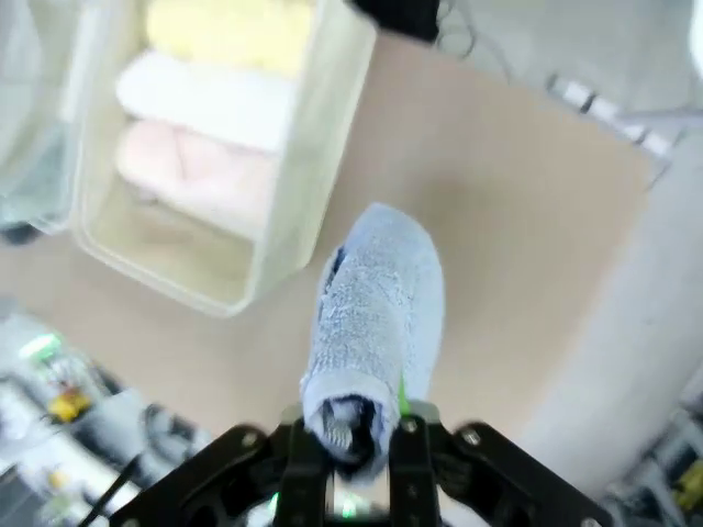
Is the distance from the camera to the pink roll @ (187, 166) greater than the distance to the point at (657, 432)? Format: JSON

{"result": false}

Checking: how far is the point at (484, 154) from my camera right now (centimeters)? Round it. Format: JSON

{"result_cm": 37}

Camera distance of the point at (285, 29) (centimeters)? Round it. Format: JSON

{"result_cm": 29}

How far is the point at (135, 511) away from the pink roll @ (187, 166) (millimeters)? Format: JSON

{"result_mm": 329}

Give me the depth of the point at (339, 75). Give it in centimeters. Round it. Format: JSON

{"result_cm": 30}

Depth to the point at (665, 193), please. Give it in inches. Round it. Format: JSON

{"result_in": 42}

